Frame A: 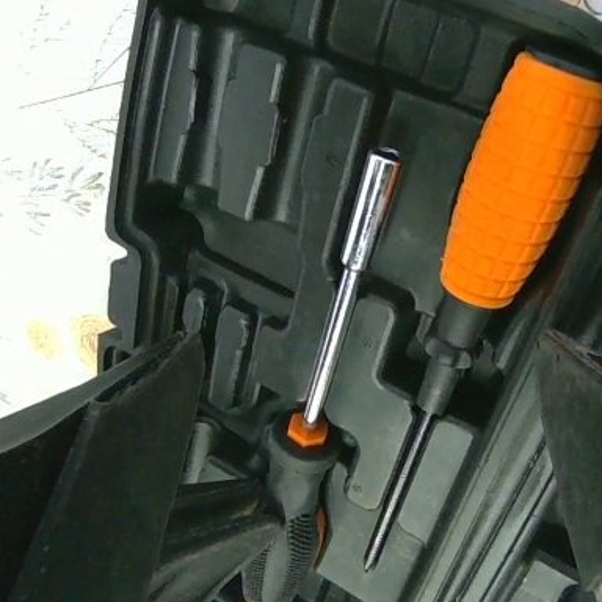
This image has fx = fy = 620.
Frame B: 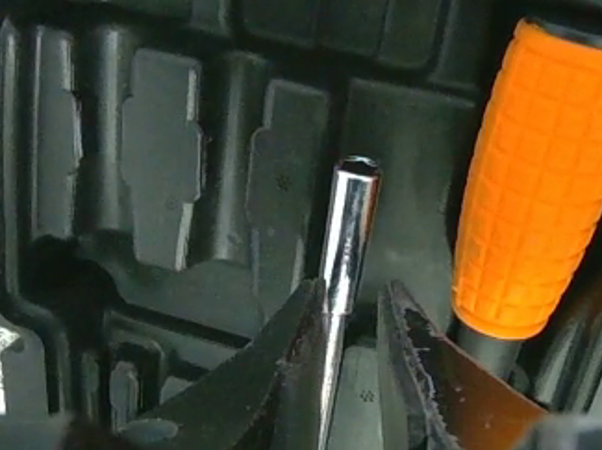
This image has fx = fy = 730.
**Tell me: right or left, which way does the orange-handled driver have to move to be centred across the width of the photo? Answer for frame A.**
left

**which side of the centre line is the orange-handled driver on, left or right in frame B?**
right

